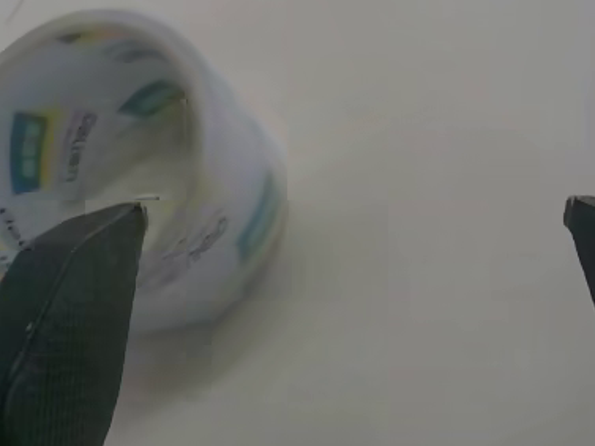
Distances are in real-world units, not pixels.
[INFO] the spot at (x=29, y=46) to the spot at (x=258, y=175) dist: 7.0 cm
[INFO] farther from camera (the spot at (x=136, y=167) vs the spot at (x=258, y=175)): the spot at (x=136, y=167)
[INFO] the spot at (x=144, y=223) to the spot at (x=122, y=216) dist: 1.1 cm
